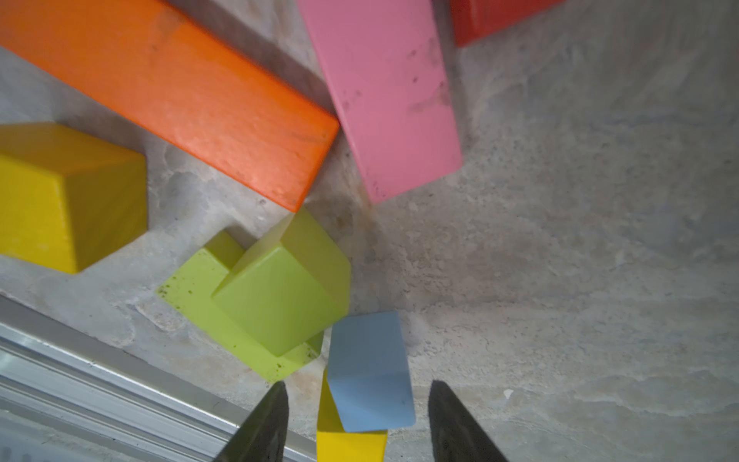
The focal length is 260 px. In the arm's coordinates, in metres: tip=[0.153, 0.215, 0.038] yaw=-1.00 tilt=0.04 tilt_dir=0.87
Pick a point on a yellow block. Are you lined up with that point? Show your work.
Yellow block: pixel (351, 443)
Spot straight below the gripper: (359, 393)
Error right in the picture: about -0.004 m
Error up in the picture: about -0.027 m
Picture right, in the arm's axes = (cos(yaw), sin(yaw)) = (cos(-1.00), sin(-1.00)) = (0.540, -0.841)
Picture up, in the arm's axes = (-sin(yaw), cos(yaw)) = (0.841, 0.540)
Move = error right * picture right + error up * picture up = -0.004 * (0.540, -0.841) + (-0.027) * (0.841, 0.540) = (-0.025, -0.011) m
Goal = tip + move = (0.153, 0.215) + (-0.025, -0.011) = (0.128, 0.204) m
Length of the move = sqrt((-0.025)^2 + (-0.011)^2) = 0.027 m
Lined up (within 0.02 m)? 0.027 >= 0.02, so no
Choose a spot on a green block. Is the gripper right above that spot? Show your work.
Green block: pixel (280, 295)
Spot straight below the gripper: (359, 393)
Error right in the picture: about -0.025 m
Error up in the picture: about 0.039 m
Picture right, in the arm's axes = (cos(yaw), sin(yaw)) = (cos(-1.00), sin(-1.00)) = (0.540, -0.841)
Picture up, in the arm's axes = (-sin(yaw), cos(yaw)) = (0.841, 0.540)
Move = error right * picture right + error up * picture up = -0.025 * (0.540, -0.841) + 0.039 * (0.841, 0.540) = (0.019, 0.042) m
Goal = tip + move = (0.153, 0.215) + (0.019, 0.042) = (0.172, 0.257) m
Length of the move = sqrt(0.019^2 + 0.042^2) = 0.046 m
Lined up (within 0.02 m)? 0.046 >= 0.02, so no
